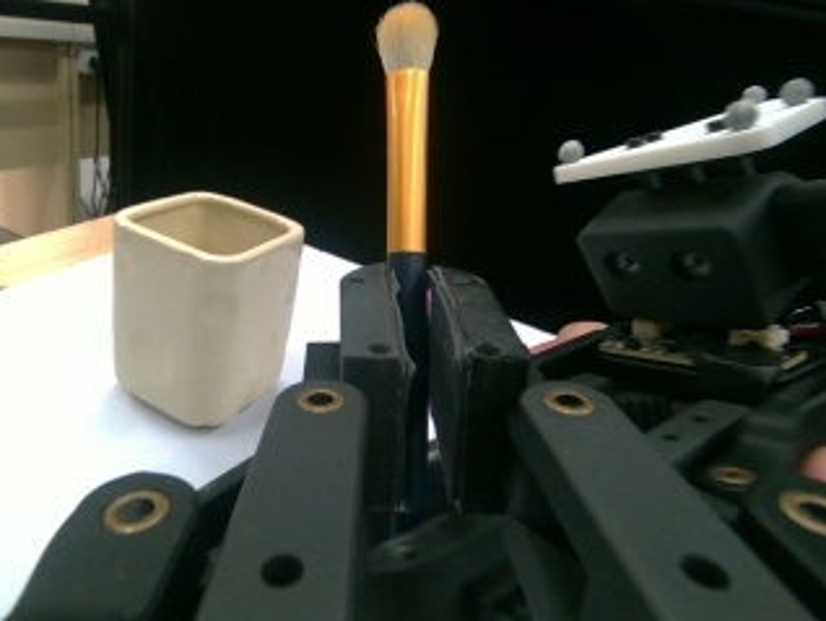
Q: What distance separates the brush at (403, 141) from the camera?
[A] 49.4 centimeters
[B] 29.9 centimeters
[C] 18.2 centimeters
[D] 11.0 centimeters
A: [D]
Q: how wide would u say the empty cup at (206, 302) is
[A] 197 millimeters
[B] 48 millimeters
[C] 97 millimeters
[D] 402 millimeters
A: [C]
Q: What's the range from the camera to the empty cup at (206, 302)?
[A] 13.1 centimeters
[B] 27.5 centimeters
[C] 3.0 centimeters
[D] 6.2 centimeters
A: [B]
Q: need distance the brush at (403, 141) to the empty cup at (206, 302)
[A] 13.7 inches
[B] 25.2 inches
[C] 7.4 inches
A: [C]
